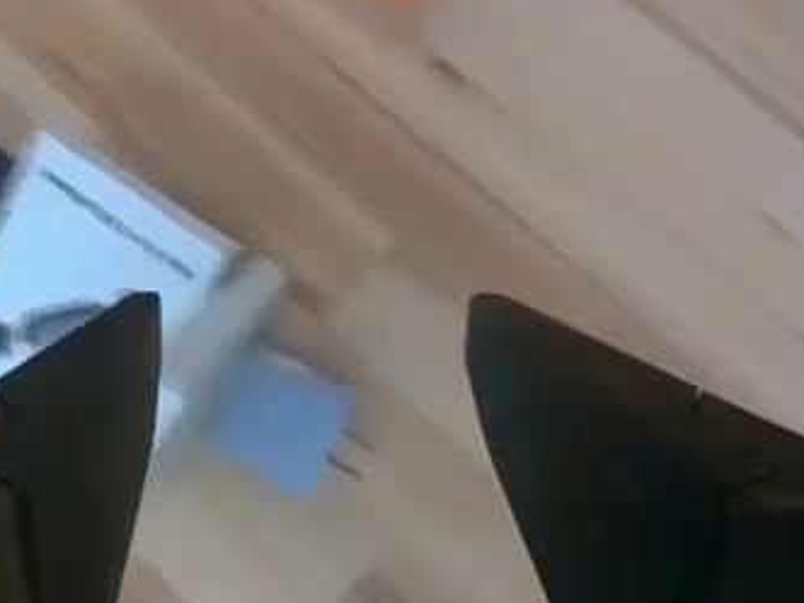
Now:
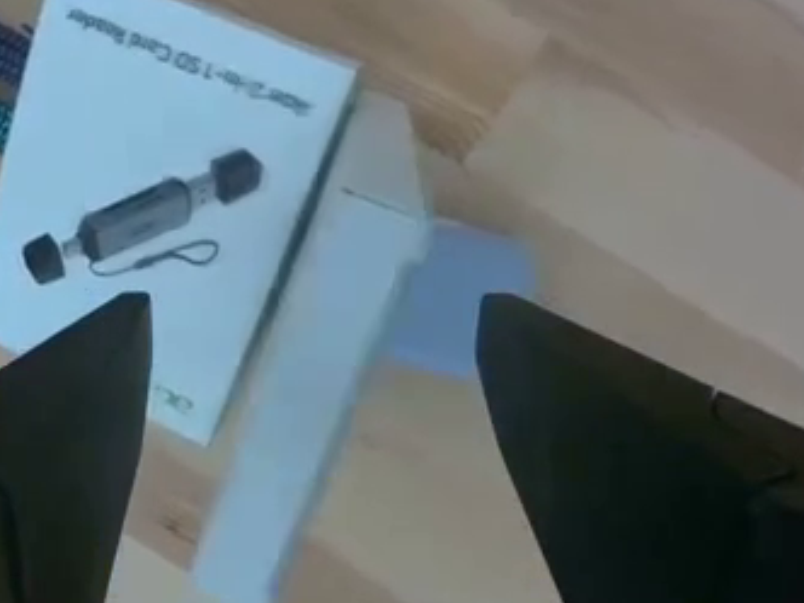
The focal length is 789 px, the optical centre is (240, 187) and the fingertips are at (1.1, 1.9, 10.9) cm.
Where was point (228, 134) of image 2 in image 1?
[136, 281]
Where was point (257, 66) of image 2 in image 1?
[164, 240]
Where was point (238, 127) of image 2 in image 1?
[144, 278]
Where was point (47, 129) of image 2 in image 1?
[14, 246]
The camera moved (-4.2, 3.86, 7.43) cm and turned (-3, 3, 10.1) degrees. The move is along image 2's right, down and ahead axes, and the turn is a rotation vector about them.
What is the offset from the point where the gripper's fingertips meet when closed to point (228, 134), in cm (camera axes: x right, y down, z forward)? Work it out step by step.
In image 1: (136, 281)
Lens distortion: small
Corrected for the turn = (136, 281) rotated by (3, -3, -10.1) degrees = (109, 261)
Parallax in y = 261 − 134 = 127 px
Pixels from centre = 261 − 187 = 74 px
Depth = (focal length × move down − pixels from centre × move ahead) / parallax = (789 × 3.86 − 74 × 7.43) / 127 = (3045.54 − 549.82) / 127 = 2495.72 / 127 = 19.7 cm
Right of the camera = (x − centre x) × depth / focal length = (228 − 240) × 19.7 / 789 = -0.3 cm
Down from the camera = (y − centre y) × depth / focal length = (134 − 187) × 19.7 / 789 = -1.3 cm
From the fingertips = (right, down, depth) − fingertips = (-0.3, -1.3, 19.7) − (1.1, 1.9, 10.9) = (-1.4, -3.2, 8.8) cm
Is that point where the fingertips would close? no
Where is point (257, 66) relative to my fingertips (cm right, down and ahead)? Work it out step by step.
In image 1: (164, 240)
Lens distortion: small
Corrected for the turn = (164, 240) rotated by (3, -3, -10.1) degrees = (129, 215)
Parallax in y = 215 − 66 = 149 px
Pixels from centre = 215 − 187 = 28 px
Depth = (focal length × move down − pixels from centre × move ahead) / parallax = (789 × 3.86 − 28 × 7.43) / 149 = (3045.54 − 208.04) / 149 = 2837.5 / 149 = 19.0 cm
Right of the camera = (x − centre x) × depth / focal length = (257 − 240) × 19.0 / 789 = 0.4 cm
Down from the camera = (y − centre y) × depth / focal length = (66 − 187) × 19.0 / 789 = -2.9 cm
From the fingertips = (right, down, depth) − fingertips = (0.4, -2.9, 19.0) − (1.1, 1.9, 10.9) = (-0.7, -4.8, 8.1) cm
Is that point where the fingertips would close? no
